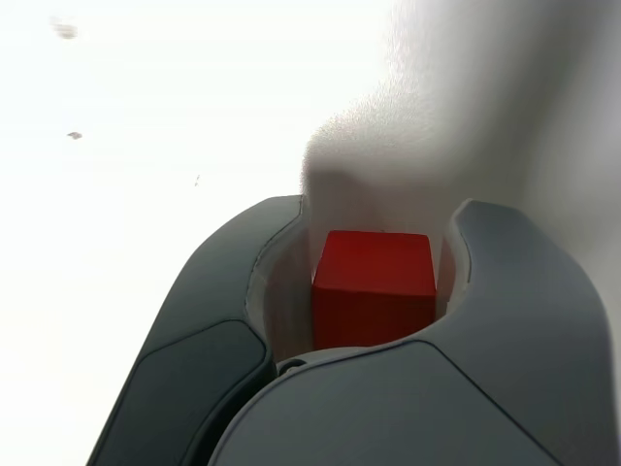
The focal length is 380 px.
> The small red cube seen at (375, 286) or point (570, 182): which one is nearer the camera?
the small red cube seen at (375, 286)
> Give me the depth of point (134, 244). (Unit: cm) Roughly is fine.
about 19 centimetres
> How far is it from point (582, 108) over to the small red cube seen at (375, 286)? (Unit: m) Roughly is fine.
about 0.10 metres
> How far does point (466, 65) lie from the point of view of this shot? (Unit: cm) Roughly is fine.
about 13 centimetres
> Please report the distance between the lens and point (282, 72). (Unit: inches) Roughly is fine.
about 6 inches
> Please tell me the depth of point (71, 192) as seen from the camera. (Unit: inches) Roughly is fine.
about 7 inches
